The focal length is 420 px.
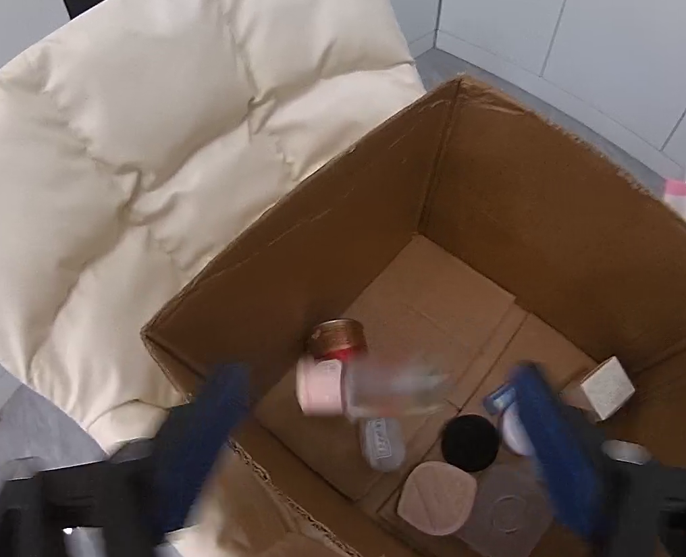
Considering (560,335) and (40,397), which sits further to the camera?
(40,397)

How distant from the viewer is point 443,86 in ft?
0.863

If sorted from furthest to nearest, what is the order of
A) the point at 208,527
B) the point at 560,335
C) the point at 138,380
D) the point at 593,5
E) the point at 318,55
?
the point at 593,5, the point at 560,335, the point at 318,55, the point at 138,380, the point at 208,527

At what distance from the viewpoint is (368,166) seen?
26.5 cm

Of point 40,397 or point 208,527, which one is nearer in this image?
point 208,527

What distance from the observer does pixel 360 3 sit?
34.5 centimetres

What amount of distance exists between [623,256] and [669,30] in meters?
1.014

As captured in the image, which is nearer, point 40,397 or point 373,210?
point 373,210

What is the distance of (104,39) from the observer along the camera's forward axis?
251mm

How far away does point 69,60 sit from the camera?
239 millimetres

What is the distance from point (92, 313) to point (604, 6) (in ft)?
4.336

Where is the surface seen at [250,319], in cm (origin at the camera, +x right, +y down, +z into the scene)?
(-6.0, 2.6, 26.5)

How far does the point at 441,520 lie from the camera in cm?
29.0

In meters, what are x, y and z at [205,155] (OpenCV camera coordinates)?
(-0.131, -0.114, 0.366)

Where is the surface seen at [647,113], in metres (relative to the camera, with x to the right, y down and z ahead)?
(0.918, -0.494, 0.936)

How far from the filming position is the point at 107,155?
0.948ft

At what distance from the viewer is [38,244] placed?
0.802 ft

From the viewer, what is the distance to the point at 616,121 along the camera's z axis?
3.439 feet

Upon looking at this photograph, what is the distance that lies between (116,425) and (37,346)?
3.40 inches

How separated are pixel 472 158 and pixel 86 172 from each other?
1.039 feet

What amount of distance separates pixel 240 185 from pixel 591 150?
1.025 ft

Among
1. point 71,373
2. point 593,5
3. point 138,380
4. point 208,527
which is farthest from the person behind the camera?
point 593,5
